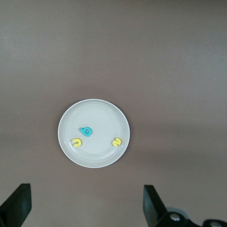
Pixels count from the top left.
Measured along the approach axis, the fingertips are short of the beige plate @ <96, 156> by 39.2 centimetres.
